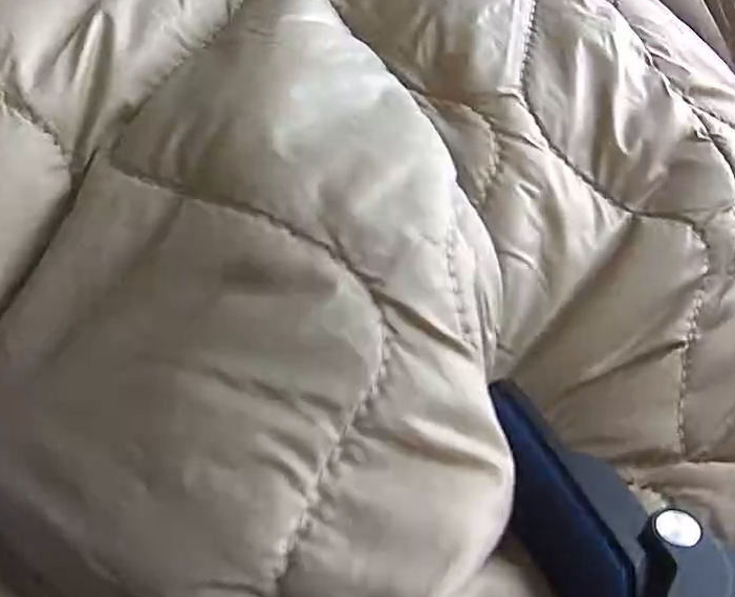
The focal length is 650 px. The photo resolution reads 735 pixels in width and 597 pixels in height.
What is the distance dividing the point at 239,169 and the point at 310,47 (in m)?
0.030

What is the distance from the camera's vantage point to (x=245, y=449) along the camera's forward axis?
75 mm

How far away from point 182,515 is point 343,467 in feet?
0.065

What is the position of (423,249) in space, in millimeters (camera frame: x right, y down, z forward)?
(8, -7, 91)

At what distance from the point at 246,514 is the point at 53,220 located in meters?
0.057

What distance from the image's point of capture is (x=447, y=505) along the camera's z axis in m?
0.077

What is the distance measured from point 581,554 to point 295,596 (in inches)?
1.42

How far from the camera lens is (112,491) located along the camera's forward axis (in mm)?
74

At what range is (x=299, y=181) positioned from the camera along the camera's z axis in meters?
0.089

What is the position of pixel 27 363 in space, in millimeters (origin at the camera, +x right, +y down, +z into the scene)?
(-48, 10, 84)

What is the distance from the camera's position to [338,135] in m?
0.095

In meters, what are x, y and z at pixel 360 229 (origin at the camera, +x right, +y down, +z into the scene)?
(-0.001, -0.009, 0.088)

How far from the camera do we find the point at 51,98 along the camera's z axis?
3.76 inches

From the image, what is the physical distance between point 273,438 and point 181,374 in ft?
0.046

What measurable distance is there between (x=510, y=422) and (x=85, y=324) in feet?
0.208

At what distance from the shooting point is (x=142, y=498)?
0.239ft

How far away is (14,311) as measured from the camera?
0.088 metres

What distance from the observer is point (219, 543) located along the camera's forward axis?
0.070 metres

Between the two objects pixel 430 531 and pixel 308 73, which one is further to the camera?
pixel 308 73

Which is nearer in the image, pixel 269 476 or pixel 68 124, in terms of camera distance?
pixel 269 476

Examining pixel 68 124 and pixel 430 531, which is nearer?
pixel 430 531
